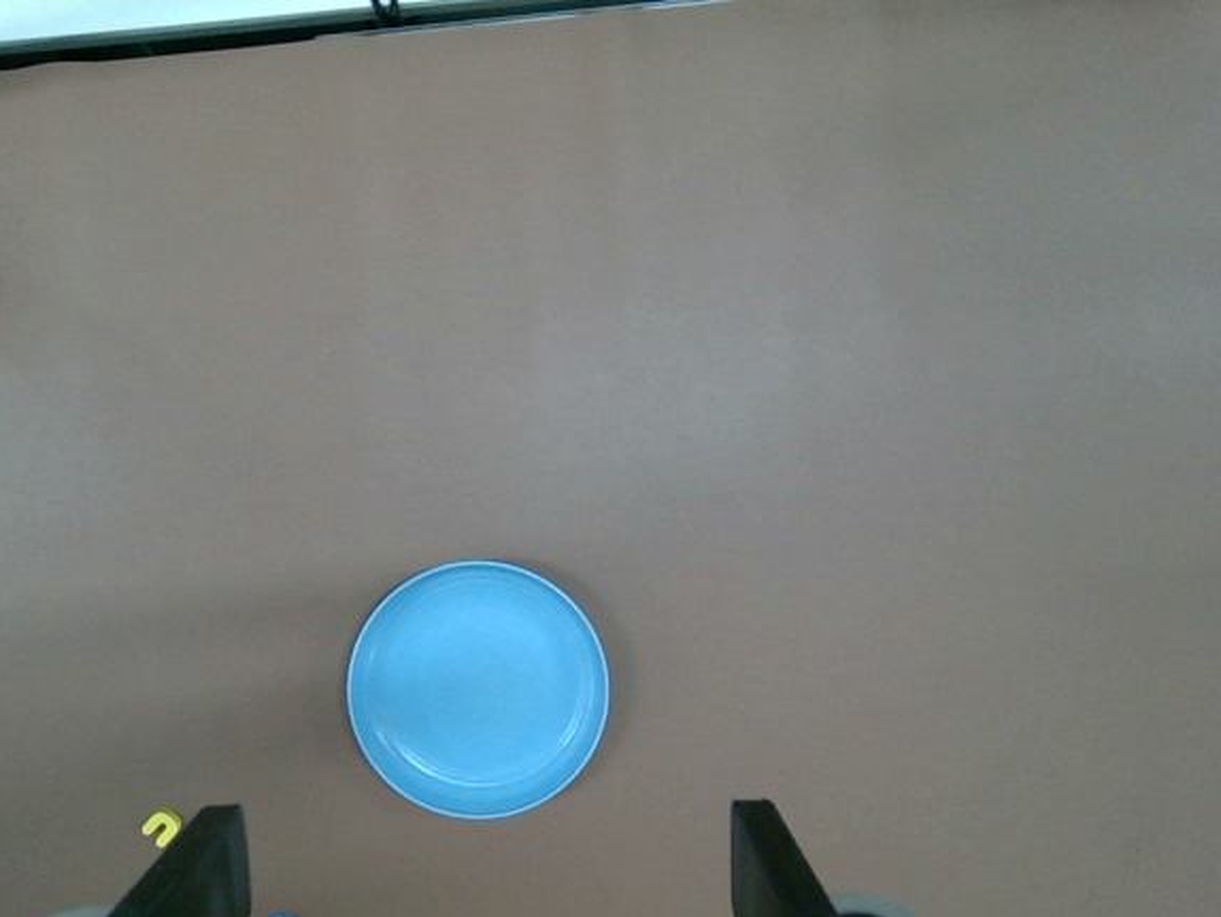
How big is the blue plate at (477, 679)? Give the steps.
Real size ≈ 19.7 cm
Opposite edges: (347, 690), (607, 690)
Apparent size = 607 − 347 = 260 px
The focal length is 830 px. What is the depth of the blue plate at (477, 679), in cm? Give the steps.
Depth = focal length × real size / apparent size = 830 × 19.7 / 260 = 62.9 cm
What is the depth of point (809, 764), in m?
0.651
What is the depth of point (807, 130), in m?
0.631
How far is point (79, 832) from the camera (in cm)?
64.8
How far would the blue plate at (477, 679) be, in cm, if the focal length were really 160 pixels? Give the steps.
Depth = focal length × real size / apparent size = 160 × 19.7 / 260 = 12.1 cm
